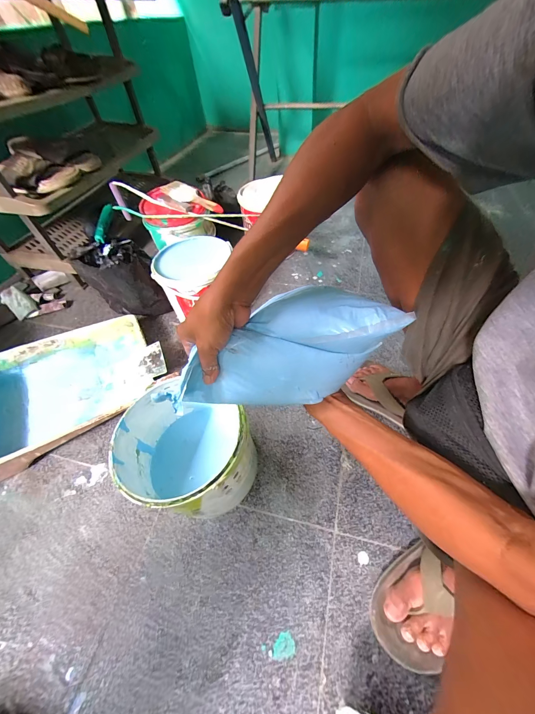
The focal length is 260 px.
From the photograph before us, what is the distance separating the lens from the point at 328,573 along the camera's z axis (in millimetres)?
412

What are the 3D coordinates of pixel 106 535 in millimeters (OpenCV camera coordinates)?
(-270, 303, 479)

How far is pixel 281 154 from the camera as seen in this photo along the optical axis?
146.5 cm

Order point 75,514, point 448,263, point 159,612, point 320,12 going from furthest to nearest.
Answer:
point 320,12, point 75,514, point 159,612, point 448,263

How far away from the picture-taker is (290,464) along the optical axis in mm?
510

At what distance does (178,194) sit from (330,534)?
88.0 cm

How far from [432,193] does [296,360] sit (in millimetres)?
240

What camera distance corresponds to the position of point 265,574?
0.421 m

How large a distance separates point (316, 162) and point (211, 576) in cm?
57.5

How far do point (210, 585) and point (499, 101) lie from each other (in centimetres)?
63.5

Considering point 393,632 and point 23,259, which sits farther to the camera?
point 23,259

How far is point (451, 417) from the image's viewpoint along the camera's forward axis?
0.266 meters

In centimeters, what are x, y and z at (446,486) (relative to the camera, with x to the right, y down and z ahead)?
(15.8, 11.2, 22.2)

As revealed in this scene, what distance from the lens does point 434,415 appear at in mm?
283

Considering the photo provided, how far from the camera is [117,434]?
38.8 cm

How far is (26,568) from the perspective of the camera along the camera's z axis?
46.7 cm

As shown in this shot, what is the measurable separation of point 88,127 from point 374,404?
4.527 feet

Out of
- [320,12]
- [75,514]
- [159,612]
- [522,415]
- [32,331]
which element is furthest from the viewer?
[320,12]

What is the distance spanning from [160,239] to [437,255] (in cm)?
69.4

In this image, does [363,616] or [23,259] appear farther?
[23,259]

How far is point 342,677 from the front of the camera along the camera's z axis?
0.350 metres

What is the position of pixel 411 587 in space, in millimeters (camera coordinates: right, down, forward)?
(204, 321, 364)

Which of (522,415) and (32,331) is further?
(32,331)
